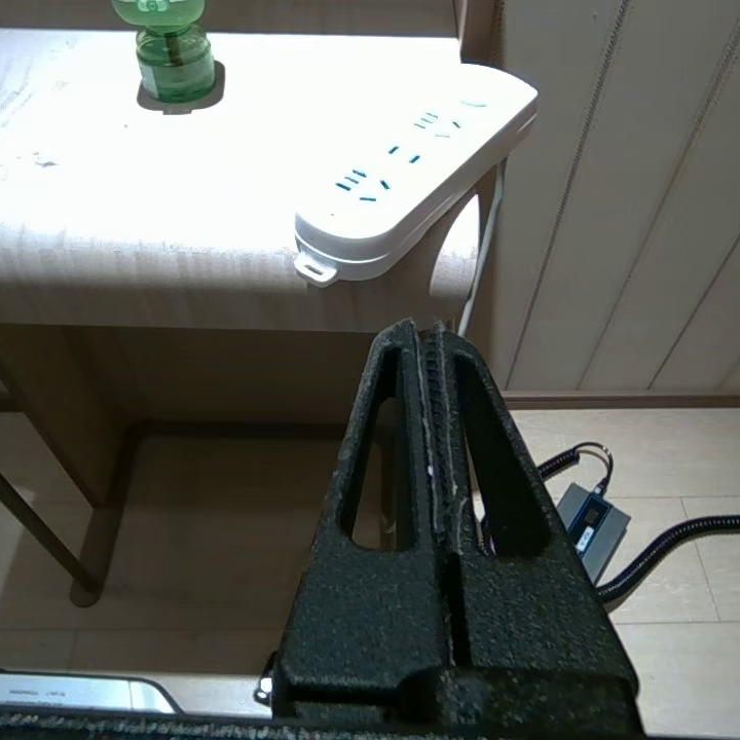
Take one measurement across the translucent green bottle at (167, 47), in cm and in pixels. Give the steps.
True size ≈ 4.2 cm
Opposite edges: (137, 52), (208, 41)
Size in the image = sqrt((208 - 137)^2 + (52 - 41)^2) = 72 px
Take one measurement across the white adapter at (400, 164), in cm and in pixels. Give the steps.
True size ≈ 5.1 cm
Opposite edges: (373, 136), (446, 212)
Size in the image = sqrt((446 - 373)^2 + (212 - 136)^2) = 105 px
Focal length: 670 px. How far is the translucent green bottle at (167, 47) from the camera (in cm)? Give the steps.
Depth = focal length * true size / size in the image = 670 * 4.2 / 72 = 39.1 cm
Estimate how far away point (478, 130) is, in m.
0.34
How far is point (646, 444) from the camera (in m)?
1.12
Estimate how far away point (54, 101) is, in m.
0.41
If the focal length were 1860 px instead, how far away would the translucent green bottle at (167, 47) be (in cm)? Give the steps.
Depth = focal length * true size / size in the image = 1860 * 4.2 / 72 = 108.5 cm
